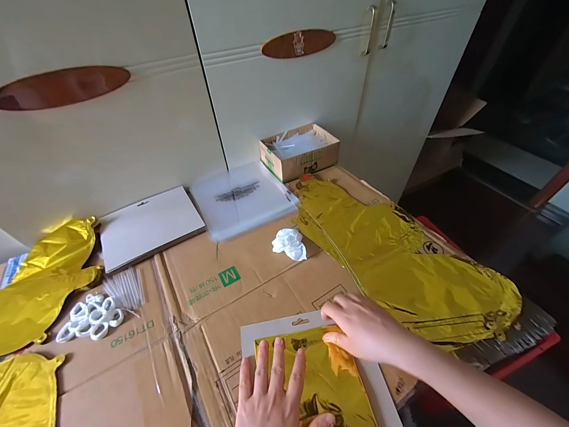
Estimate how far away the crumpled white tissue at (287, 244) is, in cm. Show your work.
Edge pixels: (272, 249), (306, 249)
Physical span ≈ 6.7 cm
Apparent span = 306 − 272 = 34 px
Focal length ≈ 240 px
Depth = focal length × physical span ÷ apparent span = 240 × 6.7 ÷ 34 = 47.3 cm
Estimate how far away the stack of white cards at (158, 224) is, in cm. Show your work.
Edge pixels: (101, 248), (194, 205)
Physical span ≈ 22.3 cm
Apparent span = √((194 − 101)² + (248 − 205)²) = 102 px
Depth = focal length × physical span ÷ apparent span = 240 × 22.3 ÷ 102 = 52.5 cm
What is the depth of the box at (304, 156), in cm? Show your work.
Edge pixels: (264, 165), (338, 139)
Physical span ≈ 21.5 cm
Apparent span = √((338 − 264)² + (165 − 139)²) = 78 px
Depth = focal length × physical span ÷ apparent span = 240 × 21.5 ÷ 78 = 66.2 cm
